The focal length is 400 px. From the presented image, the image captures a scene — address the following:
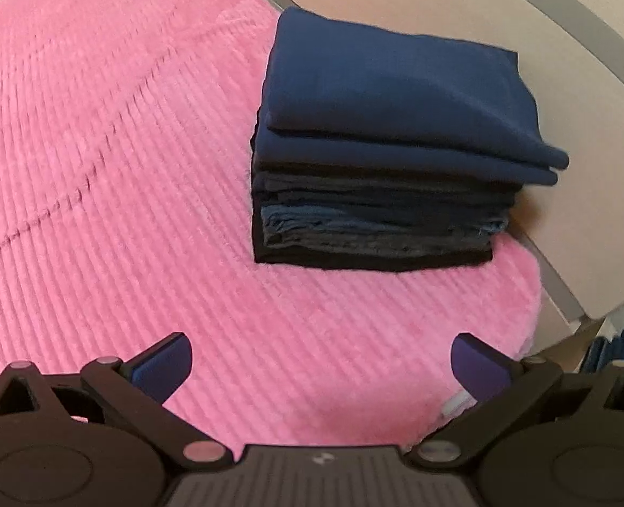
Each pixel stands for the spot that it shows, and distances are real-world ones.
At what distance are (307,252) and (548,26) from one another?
487mm

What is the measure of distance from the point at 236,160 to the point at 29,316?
0.381m

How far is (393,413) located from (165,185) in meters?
0.442

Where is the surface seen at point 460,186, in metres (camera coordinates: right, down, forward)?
(0.174, -0.079, 0.440)

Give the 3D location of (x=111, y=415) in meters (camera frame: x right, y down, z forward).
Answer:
(-0.043, 0.035, 0.073)

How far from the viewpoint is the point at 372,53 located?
15.07 inches

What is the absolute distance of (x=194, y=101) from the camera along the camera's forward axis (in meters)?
0.642

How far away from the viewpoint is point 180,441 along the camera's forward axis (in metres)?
0.064

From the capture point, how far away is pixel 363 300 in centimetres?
52.1

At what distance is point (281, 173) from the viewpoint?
416 millimetres

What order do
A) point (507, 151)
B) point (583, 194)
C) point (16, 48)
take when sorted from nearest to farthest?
point (507, 151) < point (583, 194) < point (16, 48)

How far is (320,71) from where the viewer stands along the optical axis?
0.360 m

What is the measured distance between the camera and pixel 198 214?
53.7cm

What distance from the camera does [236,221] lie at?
543 millimetres

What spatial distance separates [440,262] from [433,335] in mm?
109

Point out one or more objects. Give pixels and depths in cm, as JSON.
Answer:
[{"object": "headboard", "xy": [599, 74], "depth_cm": 39.6}]

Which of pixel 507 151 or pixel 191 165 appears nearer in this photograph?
pixel 507 151

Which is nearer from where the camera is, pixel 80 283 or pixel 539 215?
pixel 80 283
